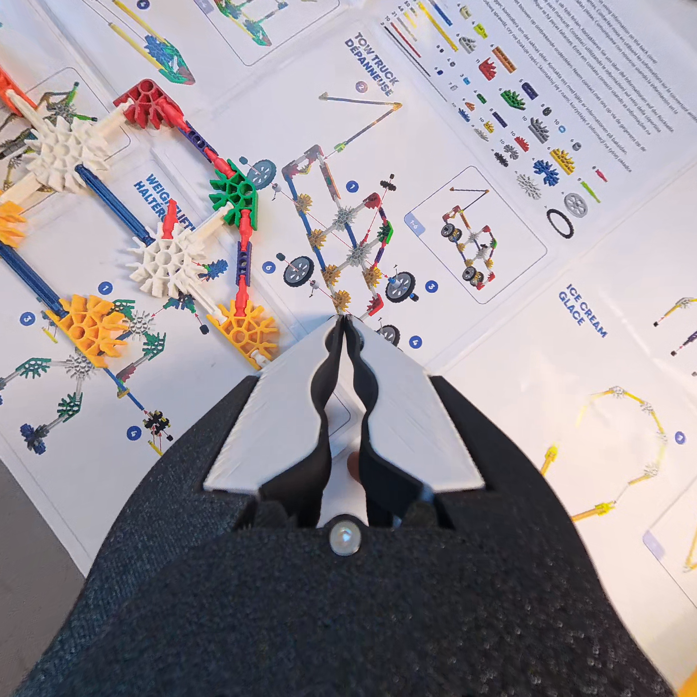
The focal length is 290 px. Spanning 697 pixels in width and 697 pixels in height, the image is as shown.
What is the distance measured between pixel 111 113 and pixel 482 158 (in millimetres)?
199

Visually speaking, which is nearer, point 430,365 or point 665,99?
point 430,365

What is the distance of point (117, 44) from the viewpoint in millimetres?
160

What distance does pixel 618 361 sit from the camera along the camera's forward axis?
15.9 cm

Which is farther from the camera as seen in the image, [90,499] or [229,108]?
[229,108]

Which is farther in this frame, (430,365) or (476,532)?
(430,365)

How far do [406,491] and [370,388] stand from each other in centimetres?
3.7

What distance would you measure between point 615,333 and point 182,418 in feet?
0.765

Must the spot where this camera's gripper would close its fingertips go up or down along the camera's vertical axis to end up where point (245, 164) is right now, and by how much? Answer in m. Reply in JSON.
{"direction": "up", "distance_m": 0.086}

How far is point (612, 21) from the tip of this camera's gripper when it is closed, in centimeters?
24.8

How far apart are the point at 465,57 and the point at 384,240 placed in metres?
0.125

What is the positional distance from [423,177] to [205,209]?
12.1 centimetres

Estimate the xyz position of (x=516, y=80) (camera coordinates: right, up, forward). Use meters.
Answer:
(0.100, 0.159, 0.174)

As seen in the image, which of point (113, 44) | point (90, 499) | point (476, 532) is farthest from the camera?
point (113, 44)

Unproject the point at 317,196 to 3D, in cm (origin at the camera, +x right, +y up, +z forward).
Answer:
(-1.7, 8.3, 16.0)

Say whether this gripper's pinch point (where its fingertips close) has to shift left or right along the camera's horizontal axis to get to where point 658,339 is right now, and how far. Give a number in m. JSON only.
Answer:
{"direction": "right", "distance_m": 0.171}

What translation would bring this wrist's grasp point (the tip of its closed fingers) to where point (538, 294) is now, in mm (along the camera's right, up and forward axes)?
(105, 15, 8)

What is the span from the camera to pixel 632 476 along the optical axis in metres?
0.152

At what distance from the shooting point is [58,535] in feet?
0.445

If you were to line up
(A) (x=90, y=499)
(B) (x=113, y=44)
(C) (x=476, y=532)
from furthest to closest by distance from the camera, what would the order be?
1. (B) (x=113, y=44)
2. (A) (x=90, y=499)
3. (C) (x=476, y=532)

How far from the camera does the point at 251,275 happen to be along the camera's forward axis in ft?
0.500

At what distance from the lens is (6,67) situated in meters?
0.155

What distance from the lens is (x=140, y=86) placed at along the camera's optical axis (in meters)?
0.153

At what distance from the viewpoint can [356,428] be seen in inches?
5.87

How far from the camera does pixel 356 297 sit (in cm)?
15.6

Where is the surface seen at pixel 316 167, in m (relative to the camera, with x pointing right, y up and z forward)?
(-0.018, 0.100, 0.161)

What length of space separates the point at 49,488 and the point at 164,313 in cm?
9.7
